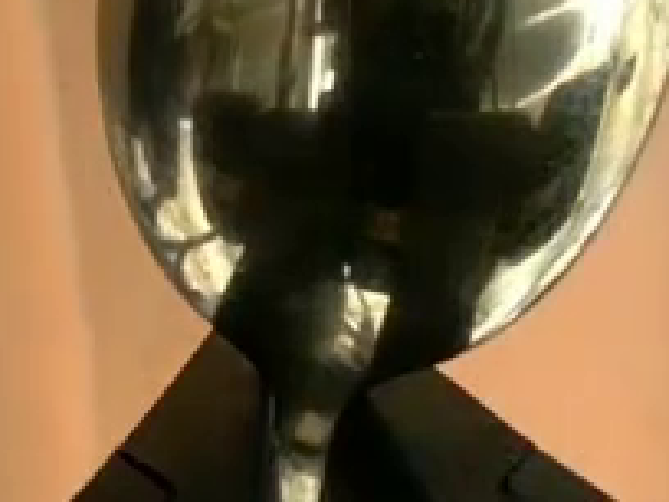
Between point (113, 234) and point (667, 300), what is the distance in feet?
0.29

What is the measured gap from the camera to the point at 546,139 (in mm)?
85

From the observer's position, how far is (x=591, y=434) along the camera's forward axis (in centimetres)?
18.8

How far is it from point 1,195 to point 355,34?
9.4 cm

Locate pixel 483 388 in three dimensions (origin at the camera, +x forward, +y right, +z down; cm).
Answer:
(18.2, 2.4, 2.2)

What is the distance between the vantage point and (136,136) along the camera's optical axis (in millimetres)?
84

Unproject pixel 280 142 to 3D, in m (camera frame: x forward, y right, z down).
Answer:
(0.082, -0.004, -0.008)

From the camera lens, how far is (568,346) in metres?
0.18

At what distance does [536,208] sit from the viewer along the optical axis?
8.7cm

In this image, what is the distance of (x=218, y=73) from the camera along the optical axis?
0.08 m

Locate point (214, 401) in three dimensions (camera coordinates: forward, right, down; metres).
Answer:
(0.084, -0.010, 0.012)

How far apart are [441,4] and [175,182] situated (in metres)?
0.02

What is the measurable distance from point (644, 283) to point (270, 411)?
0.11 metres

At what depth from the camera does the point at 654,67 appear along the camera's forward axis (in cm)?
8.8

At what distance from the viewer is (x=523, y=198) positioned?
0.09m

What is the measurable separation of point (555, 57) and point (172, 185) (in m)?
0.03

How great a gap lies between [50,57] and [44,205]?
0.076 ft

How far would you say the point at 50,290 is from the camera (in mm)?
165
